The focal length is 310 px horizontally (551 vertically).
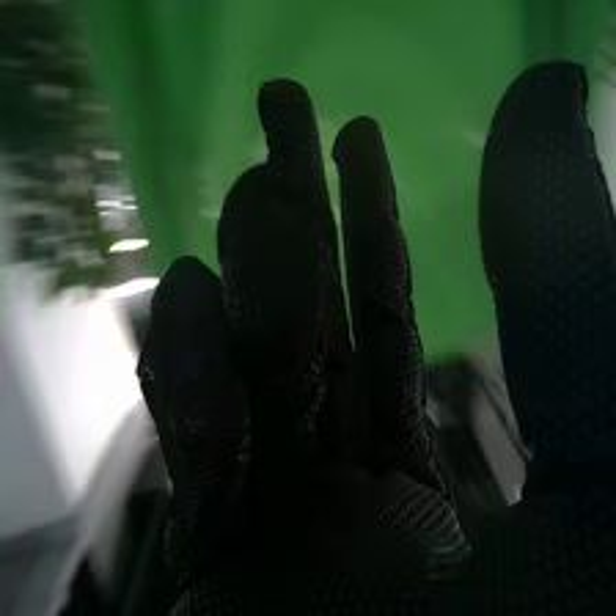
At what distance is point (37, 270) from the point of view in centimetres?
245.1

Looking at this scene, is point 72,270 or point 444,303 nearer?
point 444,303

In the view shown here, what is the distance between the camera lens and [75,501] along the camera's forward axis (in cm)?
258.8

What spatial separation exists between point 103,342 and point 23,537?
3.425 feet

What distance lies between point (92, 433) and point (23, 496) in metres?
0.500

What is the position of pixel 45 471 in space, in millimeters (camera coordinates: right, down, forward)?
(-2119, 744, 2456)

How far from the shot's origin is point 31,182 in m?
2.344

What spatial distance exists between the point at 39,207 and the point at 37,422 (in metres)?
0.933

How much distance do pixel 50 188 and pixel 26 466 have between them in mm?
1242

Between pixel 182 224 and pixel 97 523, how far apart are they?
2290 millimetres

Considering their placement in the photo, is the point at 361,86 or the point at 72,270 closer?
the point at 361,86

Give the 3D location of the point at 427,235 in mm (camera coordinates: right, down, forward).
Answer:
(498, -170, 1325)

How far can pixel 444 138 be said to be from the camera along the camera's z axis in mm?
1236

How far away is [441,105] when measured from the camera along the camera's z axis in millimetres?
1206

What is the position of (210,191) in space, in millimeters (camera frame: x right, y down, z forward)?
(-435, -279, 1341)

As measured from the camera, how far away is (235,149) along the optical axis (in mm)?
1297

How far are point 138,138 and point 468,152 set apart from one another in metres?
1.355

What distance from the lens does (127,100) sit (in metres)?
1.232

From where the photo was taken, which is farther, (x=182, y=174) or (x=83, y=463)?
(x=83, y=463)

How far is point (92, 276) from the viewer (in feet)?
8.369

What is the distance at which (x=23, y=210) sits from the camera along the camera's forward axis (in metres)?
2.373
